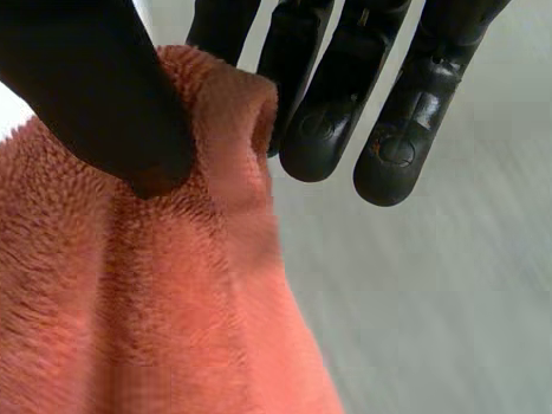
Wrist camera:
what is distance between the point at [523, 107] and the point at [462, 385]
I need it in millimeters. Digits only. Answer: 343
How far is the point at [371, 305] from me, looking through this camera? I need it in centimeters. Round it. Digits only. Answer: 59
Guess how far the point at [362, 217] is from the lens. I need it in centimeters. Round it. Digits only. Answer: 62
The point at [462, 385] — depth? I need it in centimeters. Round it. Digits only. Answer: 54
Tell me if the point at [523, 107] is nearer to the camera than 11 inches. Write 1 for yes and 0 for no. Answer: 0
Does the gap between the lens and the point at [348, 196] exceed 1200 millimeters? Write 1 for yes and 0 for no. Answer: 0
